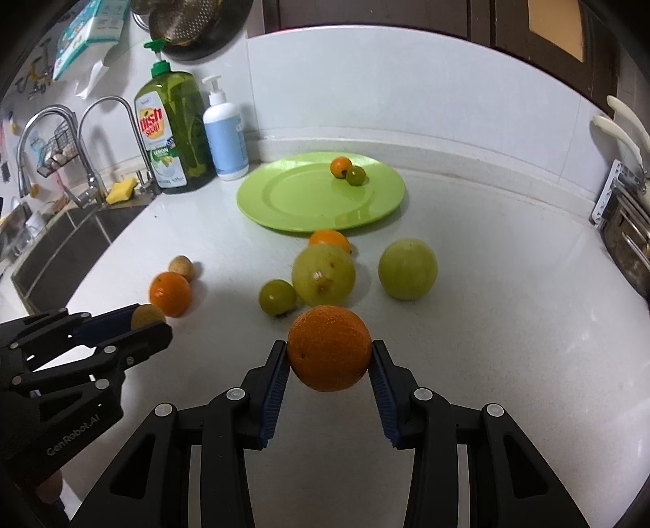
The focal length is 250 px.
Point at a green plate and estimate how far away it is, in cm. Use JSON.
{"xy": [294, 193], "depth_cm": 32.1}
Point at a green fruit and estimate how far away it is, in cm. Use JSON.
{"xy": [407, 265], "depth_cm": 18.1}
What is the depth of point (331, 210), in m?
0.29
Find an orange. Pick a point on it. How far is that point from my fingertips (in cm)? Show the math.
Where the fingertips would meet: pixel (330, 348), depth ≈ 12.9 cm
Orange: pixel (328, 341), depth ≈ 9.9 cm
Forward = object depth − fingertip depth = 9.9 − 12.9 = -3.0 cm
Right of the fingertips ≈ -0.1 cm
Down from the fingertips ≈ -1.1 cm
Distance = √(forward² + right² + down²) = √((-3.0)² + (-0.1)² + (-1.1)²) = 3.2 cm
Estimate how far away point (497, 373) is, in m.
0.15
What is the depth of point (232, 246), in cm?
26.3
